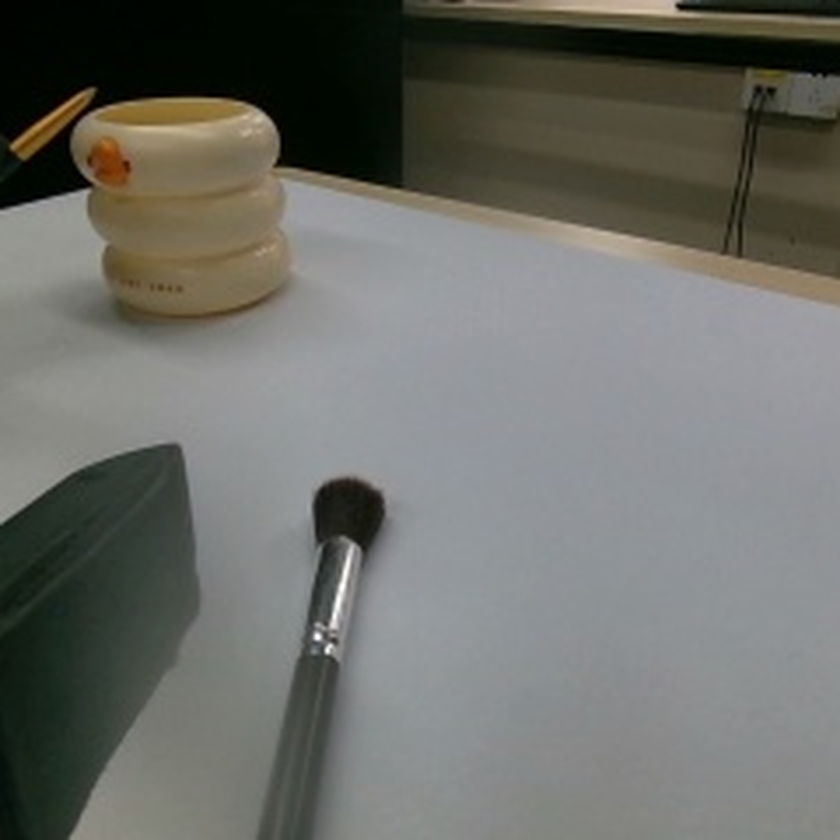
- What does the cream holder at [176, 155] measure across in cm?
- Approx. 9.8 cm.
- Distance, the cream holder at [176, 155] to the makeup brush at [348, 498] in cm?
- Approx. 21.3 cm.
